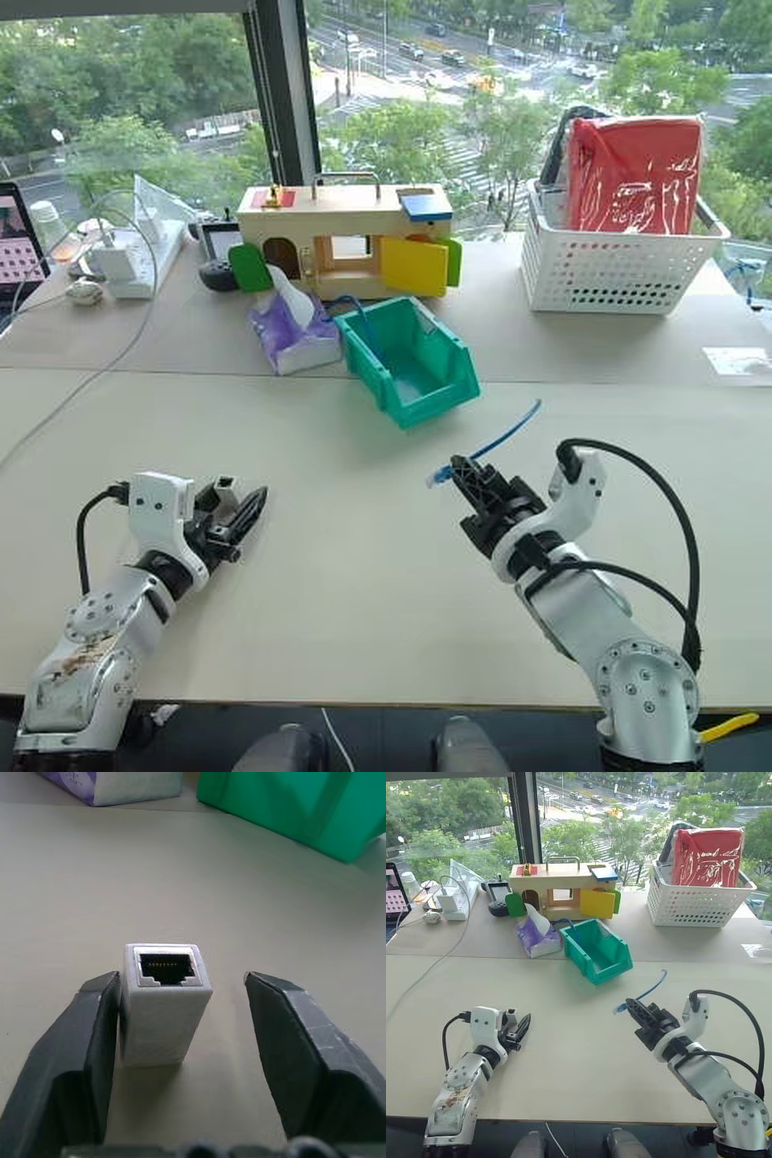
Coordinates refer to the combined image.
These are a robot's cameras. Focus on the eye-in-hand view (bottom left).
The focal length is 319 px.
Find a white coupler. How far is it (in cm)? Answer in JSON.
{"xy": [165, 1001], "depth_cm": 8.3}
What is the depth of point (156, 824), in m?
0.22
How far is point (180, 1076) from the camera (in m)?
0.09
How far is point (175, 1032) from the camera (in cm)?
9.5
